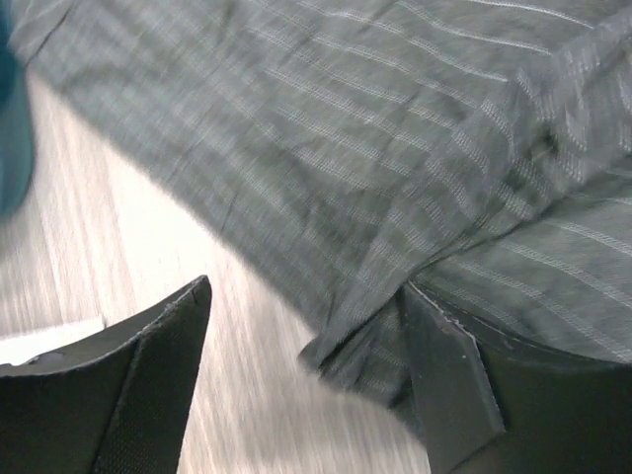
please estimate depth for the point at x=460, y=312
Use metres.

0.108 m

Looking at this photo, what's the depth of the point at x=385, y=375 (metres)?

0.168 m

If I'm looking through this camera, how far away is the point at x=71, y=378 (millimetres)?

62 mm

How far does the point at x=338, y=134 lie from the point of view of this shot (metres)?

0.183 m

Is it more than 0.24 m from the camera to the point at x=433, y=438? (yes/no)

No

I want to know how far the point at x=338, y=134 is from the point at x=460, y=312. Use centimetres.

10.7 cm

